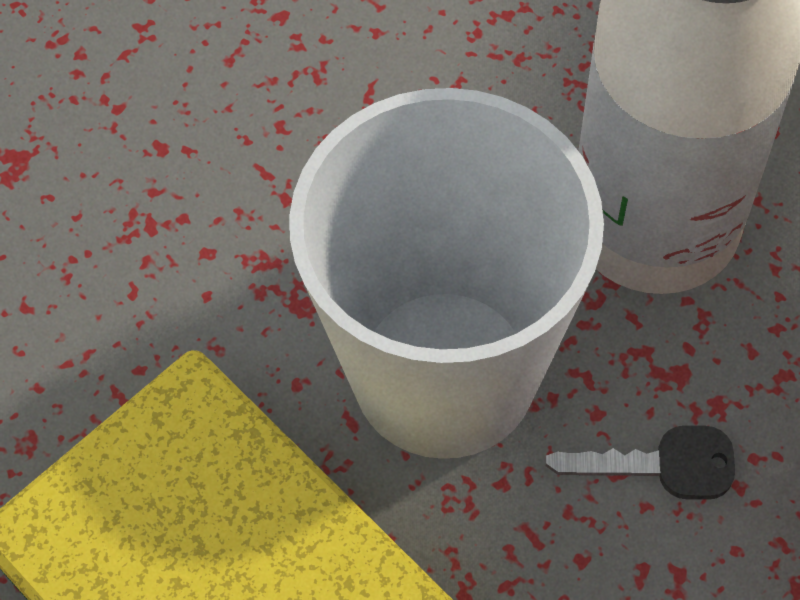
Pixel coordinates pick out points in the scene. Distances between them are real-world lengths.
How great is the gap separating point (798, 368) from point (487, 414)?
0.301 feet

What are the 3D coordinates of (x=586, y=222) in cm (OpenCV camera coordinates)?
(4.0, -1.7, 36.4)

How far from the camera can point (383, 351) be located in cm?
34.9

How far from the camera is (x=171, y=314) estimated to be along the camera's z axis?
1.451 ft

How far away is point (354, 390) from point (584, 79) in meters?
0.123

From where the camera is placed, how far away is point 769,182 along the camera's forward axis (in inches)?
17.97

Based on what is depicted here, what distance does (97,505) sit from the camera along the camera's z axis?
1.283 feet

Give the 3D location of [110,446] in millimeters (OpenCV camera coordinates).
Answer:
(-68, 34, 397)

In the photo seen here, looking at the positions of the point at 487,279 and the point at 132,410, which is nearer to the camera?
the point at 132,410

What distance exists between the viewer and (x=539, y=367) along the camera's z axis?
37.9 cm

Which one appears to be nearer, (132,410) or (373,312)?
(132,410)

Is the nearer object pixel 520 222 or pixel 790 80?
pixel 790 80

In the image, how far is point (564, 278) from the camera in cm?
38.5

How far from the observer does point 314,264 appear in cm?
36.9

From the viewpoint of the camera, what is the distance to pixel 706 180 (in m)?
0.391

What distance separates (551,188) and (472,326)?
64 mm

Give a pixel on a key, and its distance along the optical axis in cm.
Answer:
(670, 463), 41.8 cm

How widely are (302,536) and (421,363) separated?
0.062 meters
